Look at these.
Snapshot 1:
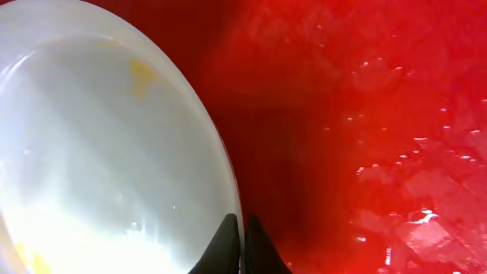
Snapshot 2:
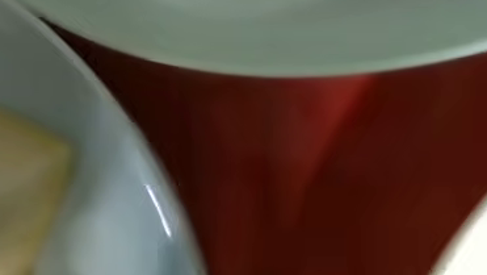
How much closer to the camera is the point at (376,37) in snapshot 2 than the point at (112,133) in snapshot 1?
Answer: 3.8 centimetres
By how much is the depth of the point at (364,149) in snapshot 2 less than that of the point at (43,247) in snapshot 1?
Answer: 5.2 centimetres
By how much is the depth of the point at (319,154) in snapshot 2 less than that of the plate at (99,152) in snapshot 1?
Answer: 2.8 centimetres
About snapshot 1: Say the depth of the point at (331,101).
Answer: 8.9 centimetres
